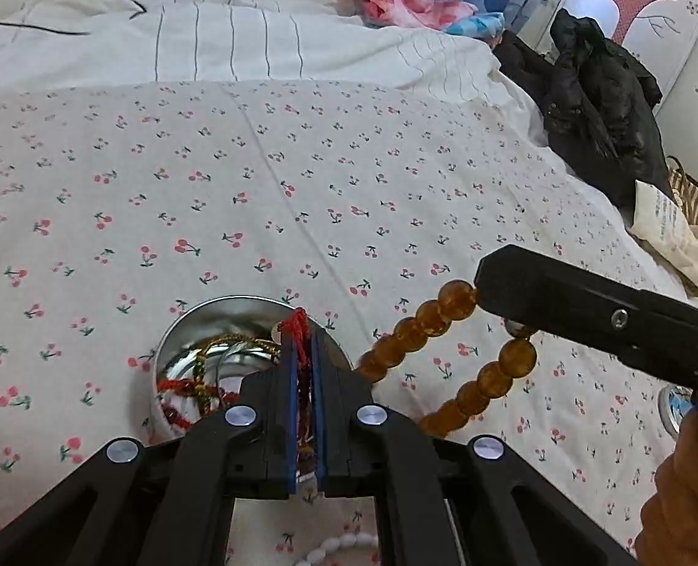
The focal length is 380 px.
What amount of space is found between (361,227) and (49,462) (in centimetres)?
28.2

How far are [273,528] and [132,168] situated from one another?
27.2 cm

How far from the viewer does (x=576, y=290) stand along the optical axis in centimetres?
8.5

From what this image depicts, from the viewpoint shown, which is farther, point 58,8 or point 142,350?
point 58,8

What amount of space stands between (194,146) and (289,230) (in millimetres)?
120

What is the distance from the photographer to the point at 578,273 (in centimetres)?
9.0

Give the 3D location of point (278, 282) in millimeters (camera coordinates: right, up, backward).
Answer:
(-48, 0, -255)

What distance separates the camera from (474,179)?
1.465 ft

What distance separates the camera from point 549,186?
0.571m

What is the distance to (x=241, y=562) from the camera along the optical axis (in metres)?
0.140

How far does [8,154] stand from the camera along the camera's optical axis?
0.663 feet

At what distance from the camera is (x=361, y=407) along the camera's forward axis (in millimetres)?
87

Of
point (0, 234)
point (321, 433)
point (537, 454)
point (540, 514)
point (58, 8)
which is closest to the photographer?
point (540, 514)

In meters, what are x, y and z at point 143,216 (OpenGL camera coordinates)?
(-0.145, 0.045, -0.239)

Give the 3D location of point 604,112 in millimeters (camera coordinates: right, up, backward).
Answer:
(602, 361, -660)

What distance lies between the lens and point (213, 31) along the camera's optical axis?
0.426 metres

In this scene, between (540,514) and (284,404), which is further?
(284,404)

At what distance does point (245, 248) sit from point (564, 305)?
219 mm

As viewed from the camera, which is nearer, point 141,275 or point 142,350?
point 142,350

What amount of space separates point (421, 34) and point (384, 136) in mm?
458

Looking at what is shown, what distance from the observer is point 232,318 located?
195 mm

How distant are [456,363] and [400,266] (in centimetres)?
9.2

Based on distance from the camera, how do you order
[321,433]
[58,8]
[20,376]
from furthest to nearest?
[58,8], [20,376], [321,433]
